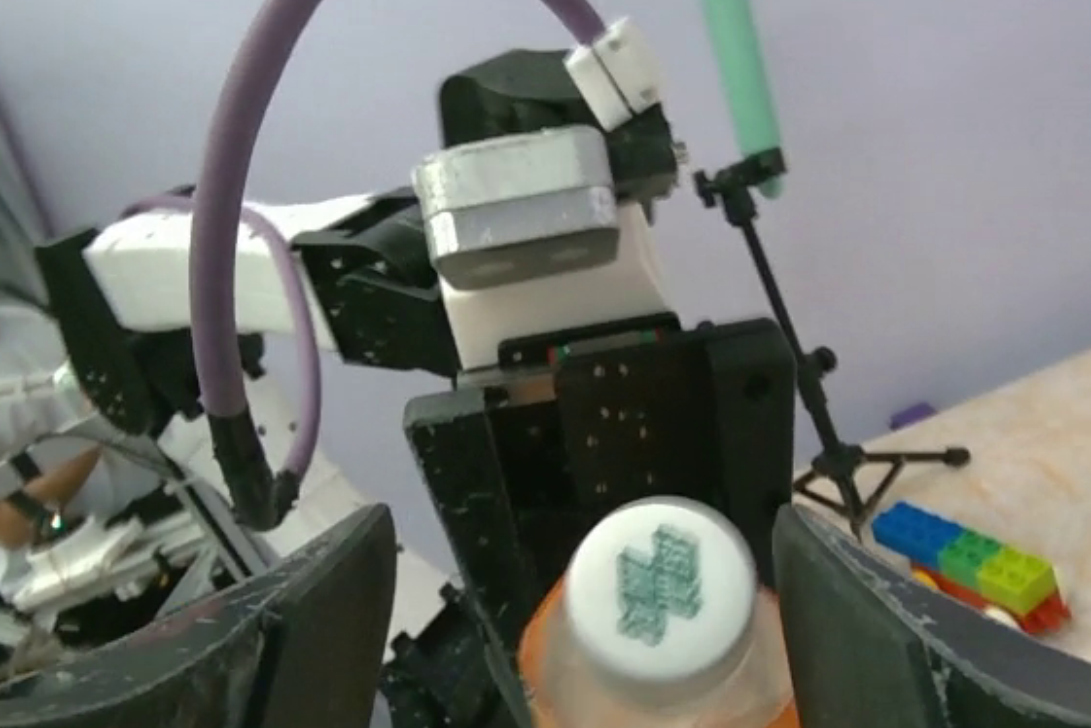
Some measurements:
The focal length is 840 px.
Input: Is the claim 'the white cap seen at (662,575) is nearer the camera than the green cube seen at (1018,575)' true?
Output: yes
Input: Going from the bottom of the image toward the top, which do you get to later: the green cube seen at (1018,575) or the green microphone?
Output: the green microphone
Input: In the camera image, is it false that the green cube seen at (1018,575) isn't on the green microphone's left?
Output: no
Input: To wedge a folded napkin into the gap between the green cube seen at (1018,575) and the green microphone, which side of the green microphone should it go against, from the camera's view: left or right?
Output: right
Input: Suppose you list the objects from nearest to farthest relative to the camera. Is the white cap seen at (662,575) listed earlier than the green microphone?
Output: yes
